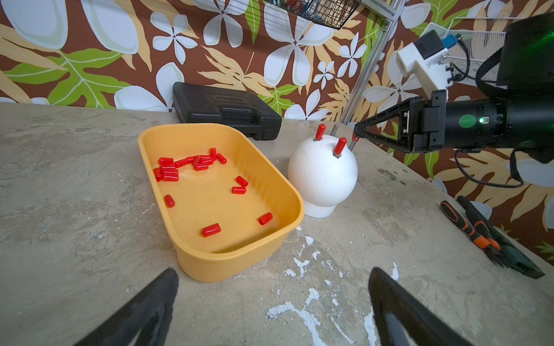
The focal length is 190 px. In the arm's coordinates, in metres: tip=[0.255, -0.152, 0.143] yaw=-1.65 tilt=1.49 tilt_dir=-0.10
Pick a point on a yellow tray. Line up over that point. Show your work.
Yellow tray: pixel (212, 257)
Where the gripper would land: below the image
Gap right in the image ≈ -0.038 m
Gap up in the image ≈ 0.050 m
Image right, in the arm's axes = (cos(yaw), sin(yaw)) = (cos(-1.65), sin(-1.65)) = (-0.079, -0.997)
Image up, in the arm's axes = (-sin(yaw), cos(yaw)) = (0.997, -0.079)
Move = gap right * image right + gap up * image up = -0.038 * (-0.079, -0.997) + 0.050 * (0.997, -0.079) = (0.053, 0.034) m
New position = tip + move = (0.255, -0.152) + (0.053, 0.034) = (0.308, -0.118) m
Length of the move = sqrt(0.053^2 + 0.034^2) = 0.063 m
Lined up already (within 0.02 m)? 0.063 >= 0.02, so no
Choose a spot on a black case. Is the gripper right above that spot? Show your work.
Black case: pixel (235, 108)
Where the gripper would land: below the image
Gap right in the image ≈ -0.083 m
Gap up in the image ≈ 0.411 m
Image right, in the arm's axes = (cos(yaw), sin(yaw)) = (cos(-1.65), sin(-1.65)) = (-0.079, -0.997)
Image up, in the arm's axes = (-sin(yaw), cos(yaw)) = (0.997, -0.079)
Move = gap right * image right + gap up * image up = -0.083 * (-0.079, -0.997) + 0.411 * (0.997, -0.079) = (0.416, 0.050) m
New position = tip + move = (0.255, -0.152) + (0.416, 0.050) = (0.671, -0.102) m
Length of the move = sqrt(0.416^2 + 0.050^2) = 0.419 m
Lined up (within 0.02 m)? 0.419 >= 0.02, so no
